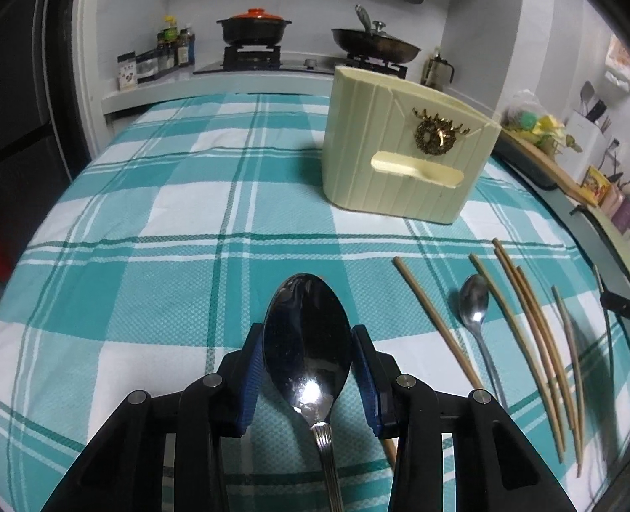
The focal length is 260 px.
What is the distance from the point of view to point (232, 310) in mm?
158

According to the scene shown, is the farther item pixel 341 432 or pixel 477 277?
pixel 477 277

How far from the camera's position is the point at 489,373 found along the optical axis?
145mm

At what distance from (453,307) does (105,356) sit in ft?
0.836

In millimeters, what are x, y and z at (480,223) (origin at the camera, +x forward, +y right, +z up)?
(277, 208, 43)

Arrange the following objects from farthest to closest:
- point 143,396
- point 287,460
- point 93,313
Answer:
1. point 93,313
2. point 287,460
3. point 143,396

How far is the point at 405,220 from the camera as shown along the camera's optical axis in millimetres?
252

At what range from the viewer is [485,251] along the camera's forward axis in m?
0.240

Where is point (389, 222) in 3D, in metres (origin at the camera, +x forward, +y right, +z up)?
(0.243, 0.072, 0.033)

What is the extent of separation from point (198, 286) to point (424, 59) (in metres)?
1.378

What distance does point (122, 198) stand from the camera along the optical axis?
0.220 m

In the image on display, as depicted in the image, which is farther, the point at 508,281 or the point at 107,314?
the point at 508,281

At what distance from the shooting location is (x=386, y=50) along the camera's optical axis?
24.18 inches

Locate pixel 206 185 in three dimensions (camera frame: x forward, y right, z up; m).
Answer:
(0.247, -0.111, 0.074)

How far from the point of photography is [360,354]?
0.095 metres

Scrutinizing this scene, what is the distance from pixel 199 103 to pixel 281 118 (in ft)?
0.733

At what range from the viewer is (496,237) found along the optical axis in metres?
0.264

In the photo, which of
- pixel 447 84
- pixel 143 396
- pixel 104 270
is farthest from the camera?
pixel 447 84

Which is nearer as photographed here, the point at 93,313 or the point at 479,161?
the point at 93,313

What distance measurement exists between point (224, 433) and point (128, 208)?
0.242m

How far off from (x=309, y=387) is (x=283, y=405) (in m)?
0.045

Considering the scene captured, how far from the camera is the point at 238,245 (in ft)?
0.644

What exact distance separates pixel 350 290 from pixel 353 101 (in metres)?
0.146
